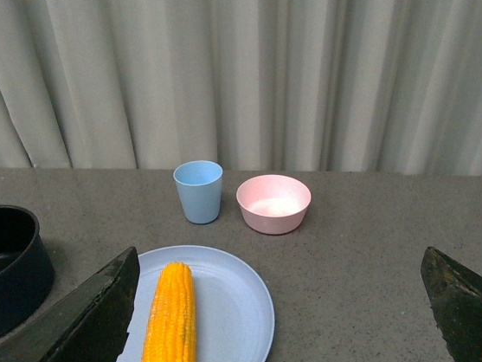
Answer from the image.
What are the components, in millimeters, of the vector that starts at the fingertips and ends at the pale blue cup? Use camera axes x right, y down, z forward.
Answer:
(-68, -3, 422)
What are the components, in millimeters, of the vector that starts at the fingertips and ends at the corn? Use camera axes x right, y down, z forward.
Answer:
(-77, 143, 211)
